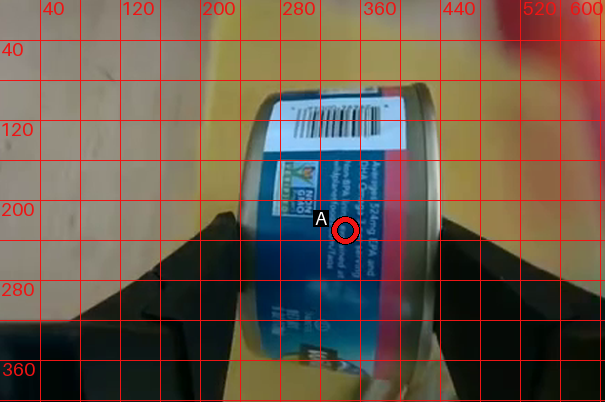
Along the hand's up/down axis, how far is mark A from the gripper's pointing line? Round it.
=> Up 1 centimetre
